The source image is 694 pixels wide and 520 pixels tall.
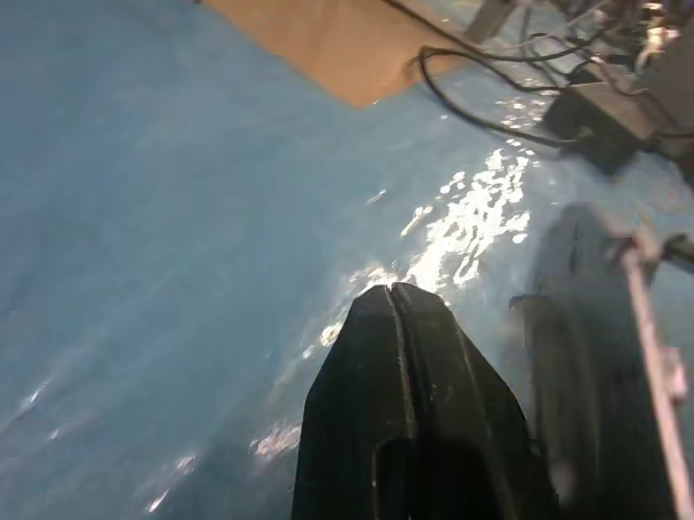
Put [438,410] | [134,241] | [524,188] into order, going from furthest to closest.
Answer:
1. [524,188]
2. [134,241]
3. [438,410]

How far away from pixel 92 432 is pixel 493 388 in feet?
0.354

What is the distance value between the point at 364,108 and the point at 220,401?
24.7 centimetres

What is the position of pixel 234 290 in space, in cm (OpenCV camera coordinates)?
(-4.2, 1.2, 17.0)

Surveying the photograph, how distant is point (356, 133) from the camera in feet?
0.969

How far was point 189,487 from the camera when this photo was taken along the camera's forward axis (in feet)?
0.395

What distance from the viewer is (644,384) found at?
64 mm

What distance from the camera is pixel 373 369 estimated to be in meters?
0.066

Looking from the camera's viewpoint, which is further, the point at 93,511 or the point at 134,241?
the point at 134,241

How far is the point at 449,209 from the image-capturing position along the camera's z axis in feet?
0.911

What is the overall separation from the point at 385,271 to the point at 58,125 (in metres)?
0.158

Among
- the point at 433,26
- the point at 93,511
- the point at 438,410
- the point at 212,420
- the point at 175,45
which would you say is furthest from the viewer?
the point at 433,26

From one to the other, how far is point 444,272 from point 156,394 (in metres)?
0.151

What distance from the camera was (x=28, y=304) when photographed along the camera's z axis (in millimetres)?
134

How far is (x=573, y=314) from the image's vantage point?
8.6 cm

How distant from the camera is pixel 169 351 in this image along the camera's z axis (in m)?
0.143

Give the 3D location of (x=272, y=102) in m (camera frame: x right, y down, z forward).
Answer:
(-0.046, -0.098, 0.278)

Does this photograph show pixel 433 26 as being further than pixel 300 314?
Yes

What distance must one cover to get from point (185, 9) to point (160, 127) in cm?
15.2

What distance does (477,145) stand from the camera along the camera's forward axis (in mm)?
362

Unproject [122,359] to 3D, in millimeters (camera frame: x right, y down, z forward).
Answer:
(-68, 30, 135)

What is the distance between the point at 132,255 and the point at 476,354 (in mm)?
134

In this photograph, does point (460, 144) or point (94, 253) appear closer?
point (94, 253)
